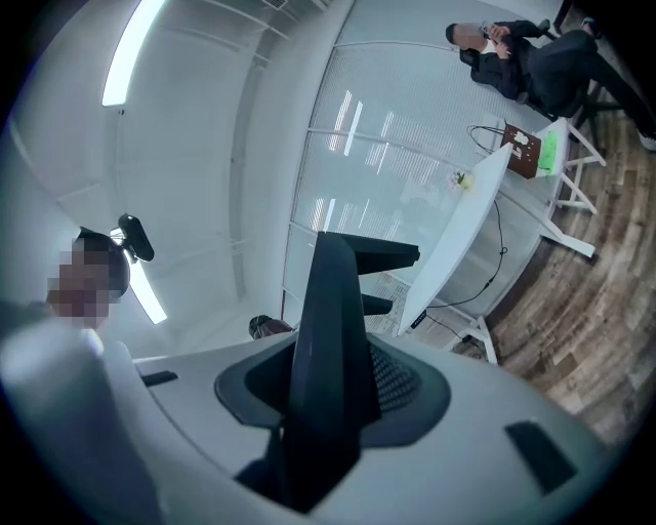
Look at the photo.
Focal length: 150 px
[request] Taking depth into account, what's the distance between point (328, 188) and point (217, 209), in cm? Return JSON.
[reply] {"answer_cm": 165.1}
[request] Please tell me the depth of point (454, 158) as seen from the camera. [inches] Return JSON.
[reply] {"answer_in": 32.7}
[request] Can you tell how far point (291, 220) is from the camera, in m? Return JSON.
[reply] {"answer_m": 1.809}
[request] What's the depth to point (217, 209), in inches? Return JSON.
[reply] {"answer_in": 74.2}
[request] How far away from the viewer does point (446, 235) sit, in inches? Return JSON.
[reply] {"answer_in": 38.4}
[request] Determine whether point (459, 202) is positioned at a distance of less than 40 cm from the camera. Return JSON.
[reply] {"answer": false}
